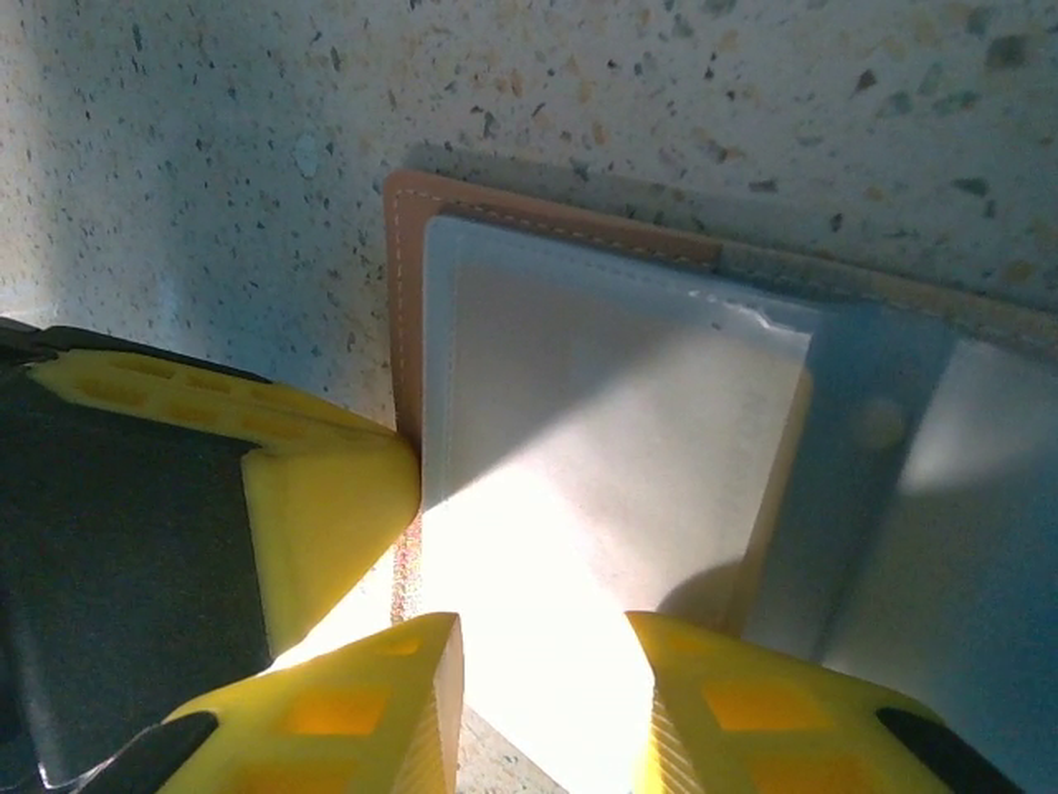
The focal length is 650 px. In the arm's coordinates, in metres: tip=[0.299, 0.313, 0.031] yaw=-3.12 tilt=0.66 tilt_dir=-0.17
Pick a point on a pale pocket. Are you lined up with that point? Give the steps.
Pale pocket: at (612, 430)
Spot straight below the gripper: (579, 608)
Offset right in the picture ~ 0.005 m
Offset up in the picture ~ 0.032 m
Picture right, in the arm's axes = (cos(yaw), sin(yaw)) = (cos(-3.12), sin(-3.12)) = (-1.000, -0.022)
Picture up, in the arm's axes = (-sin(yaw), cos(yaw)) = (0.022, -1.000)
Move = offset right * picture right + offset up * picture up = 0.005 * (-1.000, -0.022) + 0.032 * (0.022, -1.000) = (-0.004, -0.032) m
Goal = tip + move = (0.299, 0.313) + (-0.004, -0.032) = (0.295, 0.281) m
Length of the move = sqrt((-0.004)**2 + (-0.032)**2) = 0.032 m
Lined up (within 0.02 m)? 0.032 >= 0.02, so no
